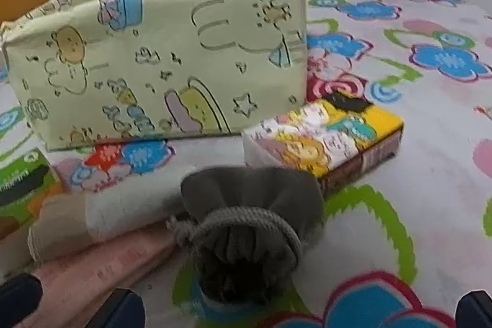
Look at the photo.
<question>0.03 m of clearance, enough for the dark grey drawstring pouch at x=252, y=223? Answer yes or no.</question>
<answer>No</answer>
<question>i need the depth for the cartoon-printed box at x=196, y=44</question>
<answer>0.190 m</answer>
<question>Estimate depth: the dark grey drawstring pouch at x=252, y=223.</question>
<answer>0.128 m</answer>
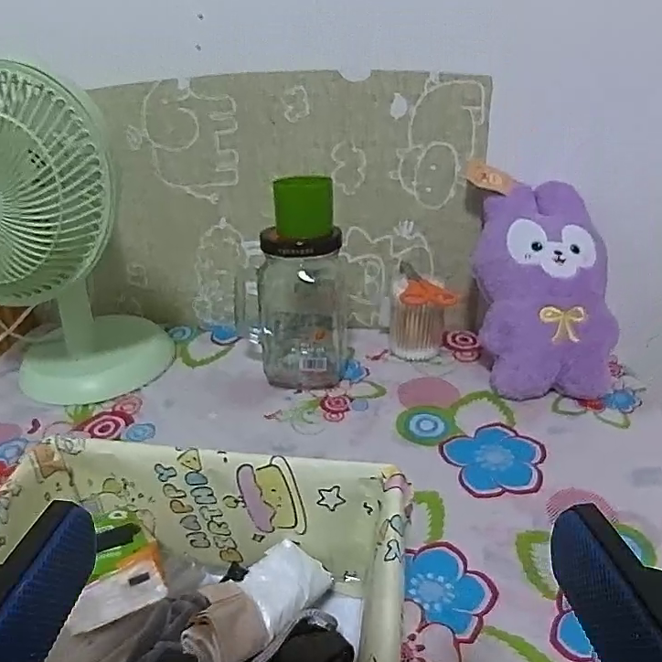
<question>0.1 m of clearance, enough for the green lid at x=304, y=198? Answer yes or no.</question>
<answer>Yes</answer>
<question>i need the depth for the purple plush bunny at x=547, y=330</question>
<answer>0.470 m</answer>
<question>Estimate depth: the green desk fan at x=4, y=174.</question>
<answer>0.359 m</answer>
